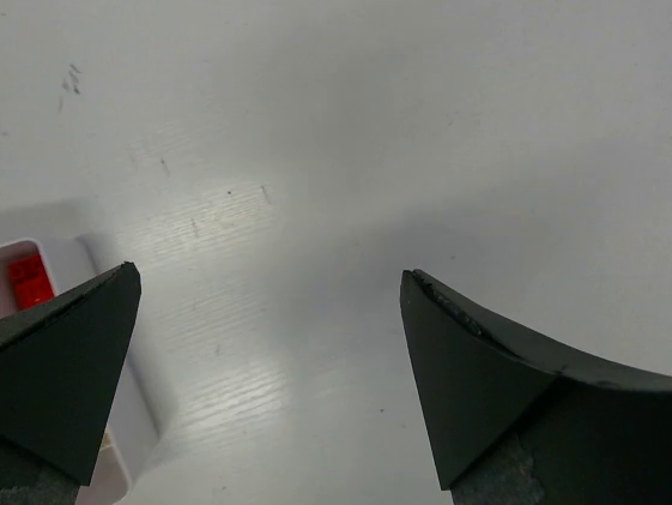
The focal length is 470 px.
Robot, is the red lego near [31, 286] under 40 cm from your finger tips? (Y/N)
Y
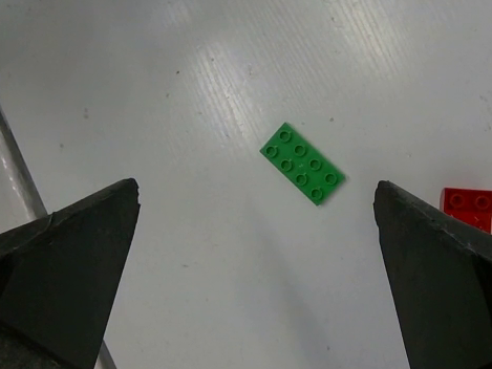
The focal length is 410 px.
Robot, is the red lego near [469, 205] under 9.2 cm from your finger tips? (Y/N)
N
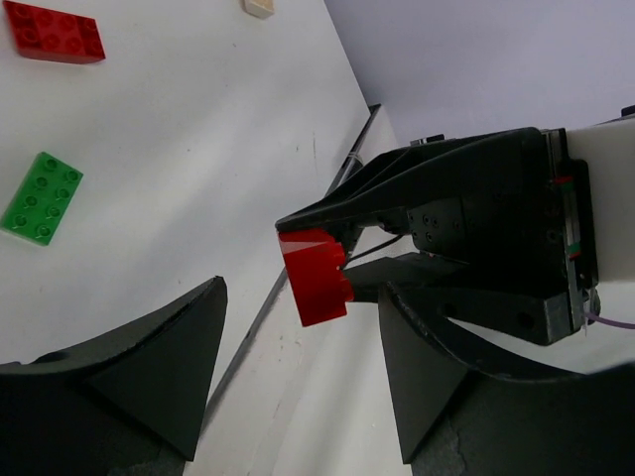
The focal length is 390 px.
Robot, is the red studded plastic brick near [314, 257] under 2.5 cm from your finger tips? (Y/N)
Y
